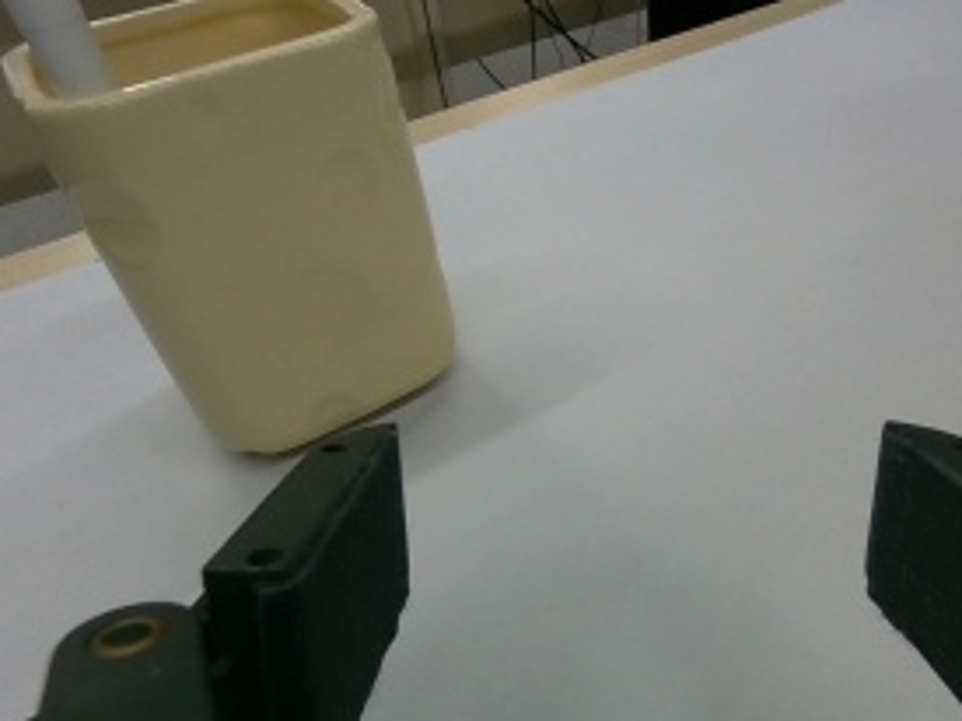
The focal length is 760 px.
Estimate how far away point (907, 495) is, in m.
0.092
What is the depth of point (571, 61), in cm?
176.9
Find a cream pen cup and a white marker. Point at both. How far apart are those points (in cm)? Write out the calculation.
Cream pen cup: at (236, 166), depth ≈ 17.5 cm
White marker: at (78, 64), depth ≈ 15.7 cm
Difference in the image plane ≈ 2.9 cm
Depth difference = 17.5 − 15.7 = 1.8 cm
Straight-line distance = √(difference in the image plane² + depth difference²) = √(2.9² + 1.8²) = 3.4 cm
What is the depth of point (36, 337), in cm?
30.7
